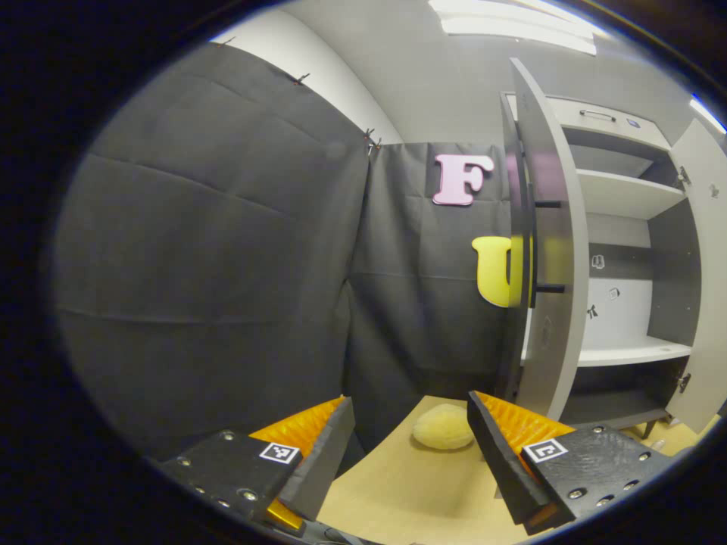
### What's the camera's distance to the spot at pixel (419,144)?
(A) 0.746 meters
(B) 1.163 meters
B

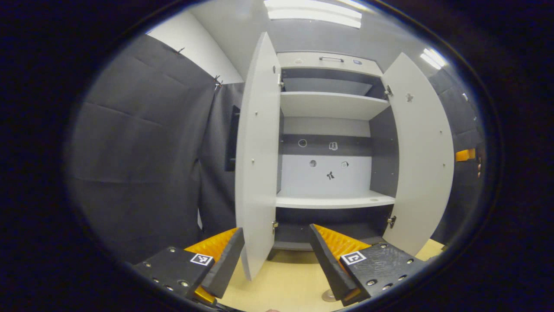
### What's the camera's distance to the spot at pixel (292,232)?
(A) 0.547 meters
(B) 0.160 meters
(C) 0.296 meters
A

